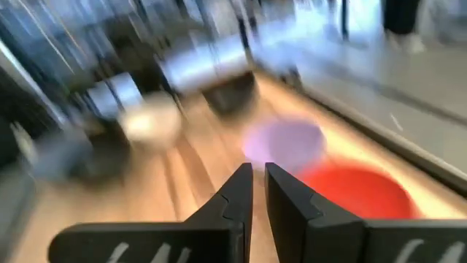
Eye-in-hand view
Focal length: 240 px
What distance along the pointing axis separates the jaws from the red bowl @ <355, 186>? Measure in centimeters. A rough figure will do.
21 cm

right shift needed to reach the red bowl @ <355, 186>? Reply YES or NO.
YES

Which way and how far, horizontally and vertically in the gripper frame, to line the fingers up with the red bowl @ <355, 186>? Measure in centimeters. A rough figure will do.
right 17 cm; down 15 cm

